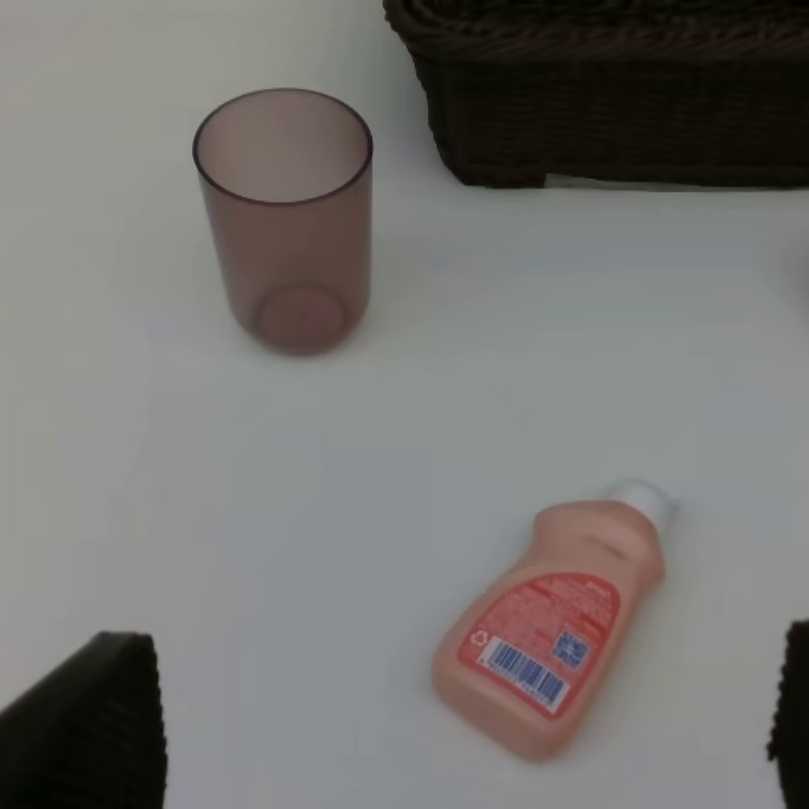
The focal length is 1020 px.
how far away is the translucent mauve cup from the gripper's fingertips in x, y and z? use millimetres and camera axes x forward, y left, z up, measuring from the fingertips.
314, 70, 139

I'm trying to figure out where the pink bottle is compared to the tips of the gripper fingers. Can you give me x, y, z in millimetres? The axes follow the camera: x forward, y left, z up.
230, -25, -57

